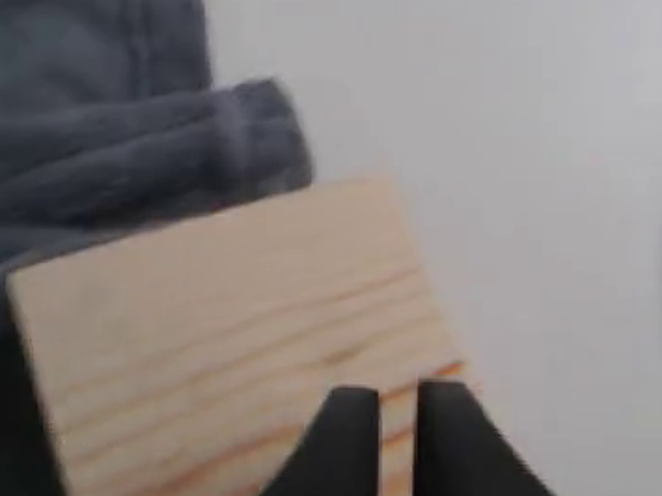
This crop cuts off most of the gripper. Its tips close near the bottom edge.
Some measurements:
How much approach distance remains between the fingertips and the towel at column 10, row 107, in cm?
17.1 cm more.
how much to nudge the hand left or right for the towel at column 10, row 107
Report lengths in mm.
Should be 115 mm to the left.
